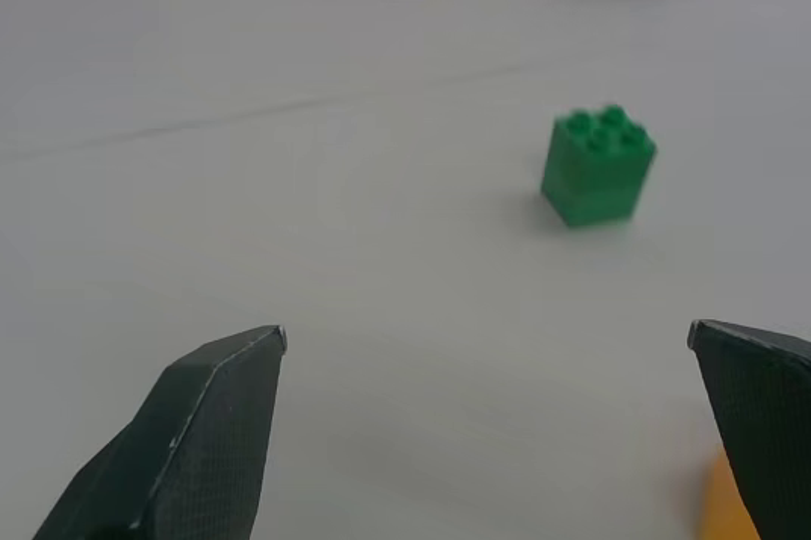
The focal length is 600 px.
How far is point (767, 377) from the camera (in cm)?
7.9
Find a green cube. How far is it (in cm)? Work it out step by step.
Position in the image: (599, 153)
Endpoints: (587, 225), (611, 106)
Span in the image = √((611 − 587)² + (225 − 106)²) = 121 px
Actual span ≈ 4.8 cm
Depth = focal length × actual span / span in the image = 600 × 4.8 / 121 = 23.8 cm
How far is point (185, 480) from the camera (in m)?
0.063
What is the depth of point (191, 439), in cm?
6.4
